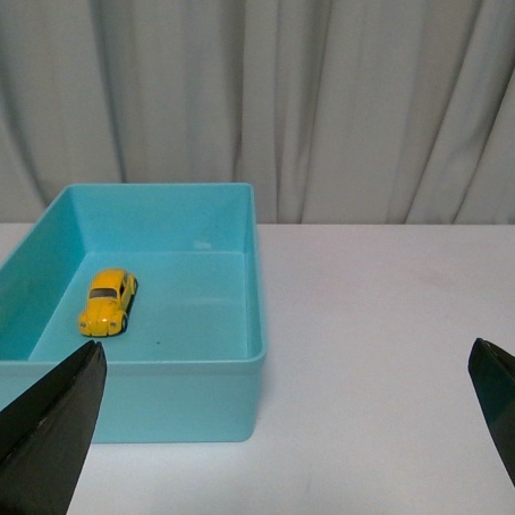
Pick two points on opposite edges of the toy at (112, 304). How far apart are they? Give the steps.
True span ≈ 4.3 cm
Opposite edges: (88, 298), (128, 309)
Span in the image = √((128 − 88)² + (309 − 298)²) = 41 px
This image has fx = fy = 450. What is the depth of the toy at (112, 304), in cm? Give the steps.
Depth = focal length × true span ÷ span in the image = 450 × 4.3 ÷ 41 = 47.2 cm
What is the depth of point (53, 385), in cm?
8.2
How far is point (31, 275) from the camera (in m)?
0.455
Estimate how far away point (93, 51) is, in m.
0.538
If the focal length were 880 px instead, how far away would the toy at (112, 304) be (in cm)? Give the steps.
Depth = focal length × true span ÷ span in the image = 880 × 4.3 ÷ 41 = 92.3 cm
